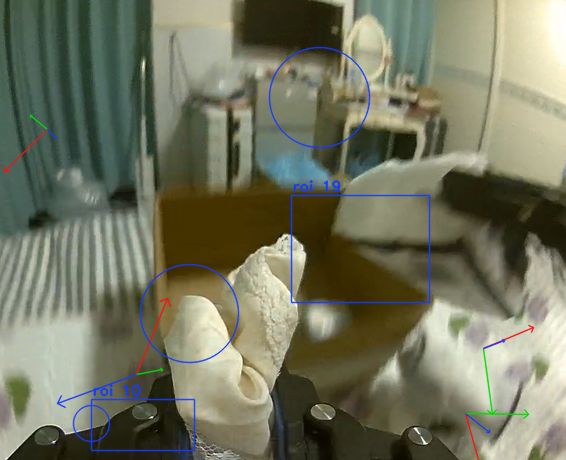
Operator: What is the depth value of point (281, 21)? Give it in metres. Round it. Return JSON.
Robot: {"value_m": 1.7}
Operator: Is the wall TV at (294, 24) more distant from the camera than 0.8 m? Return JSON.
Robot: {"value": true}
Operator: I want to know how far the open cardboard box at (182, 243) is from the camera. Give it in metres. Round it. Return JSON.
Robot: {"value_m": 0.3}
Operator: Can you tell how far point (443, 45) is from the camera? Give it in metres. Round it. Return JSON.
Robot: {"value_m": 2.1}
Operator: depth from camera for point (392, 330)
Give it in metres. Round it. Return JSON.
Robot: {"value_m": 0.2}
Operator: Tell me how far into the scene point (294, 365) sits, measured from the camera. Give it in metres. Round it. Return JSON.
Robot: {"value_m": 0.2}
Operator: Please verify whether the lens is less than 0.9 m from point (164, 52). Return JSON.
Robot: {"value": false}
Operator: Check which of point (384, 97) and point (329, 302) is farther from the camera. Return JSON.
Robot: {"value": "point (384, 97)"}
